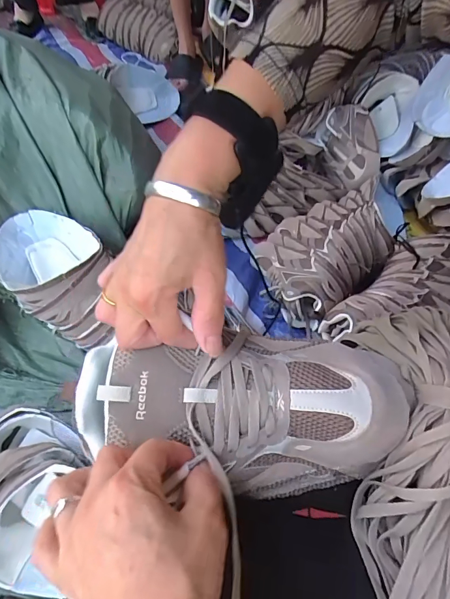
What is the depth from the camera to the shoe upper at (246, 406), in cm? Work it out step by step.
Edges: (76, 399), (407, 430)
Actual size parallel to the image plane ≈ 27.1 cm
Size in pixels = sqrt((407 - 76)^2 + (430 - 399)^2) = 332 px
Focal length ≈ 380 px
Depth = focal length * actual size / size in pixels = 380 * 27.1 / 332 = 31.0 cm
